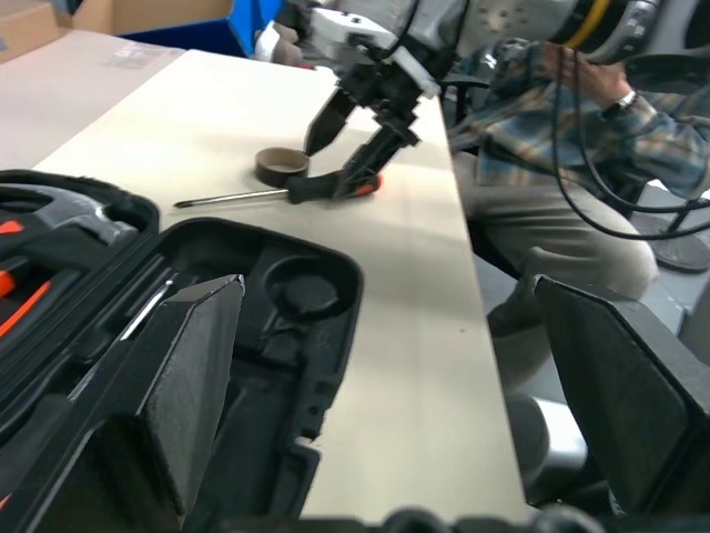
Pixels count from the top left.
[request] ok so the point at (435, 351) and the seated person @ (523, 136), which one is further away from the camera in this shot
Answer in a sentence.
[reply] The seated person @ (523, 136) is further away.
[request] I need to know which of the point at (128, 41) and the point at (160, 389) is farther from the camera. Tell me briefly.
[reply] Looks like the point at (128, 41).
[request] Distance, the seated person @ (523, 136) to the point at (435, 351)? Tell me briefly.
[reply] 770 millimeters or so.
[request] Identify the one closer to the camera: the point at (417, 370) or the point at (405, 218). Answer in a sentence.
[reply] The point at (417, 370) is the nearer one.
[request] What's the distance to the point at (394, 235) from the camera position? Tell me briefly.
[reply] Depth: 359 millimeters.
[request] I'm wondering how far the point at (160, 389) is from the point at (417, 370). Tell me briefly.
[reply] Looks like 211 millimeters.
